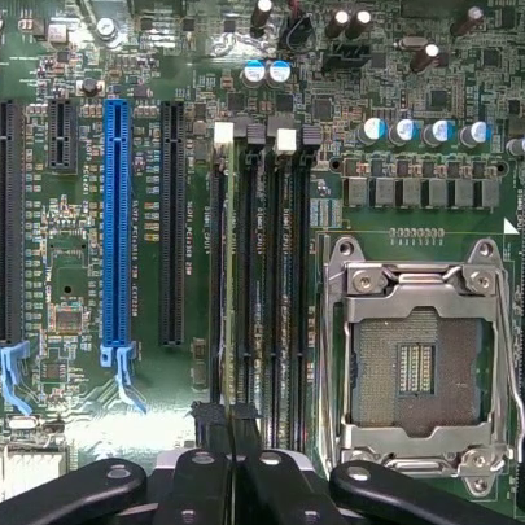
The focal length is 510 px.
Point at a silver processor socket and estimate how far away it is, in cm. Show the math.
Pixel: (421, 358)
Opposite edges: (319, 364), (515, 368)
Apparent size = √((515 − 319)² + (368 − 364)²) = 196 px
Physical size ≈ 7.6 cm
Distance from the camera = focal length × physical size / apparent size = 510 × 7.6 / 196 = 19.8 cm
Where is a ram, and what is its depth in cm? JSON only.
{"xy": [231, 279], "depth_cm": 19.2}
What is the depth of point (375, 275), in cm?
19.4
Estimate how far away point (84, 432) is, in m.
0.196
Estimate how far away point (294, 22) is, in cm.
18.2
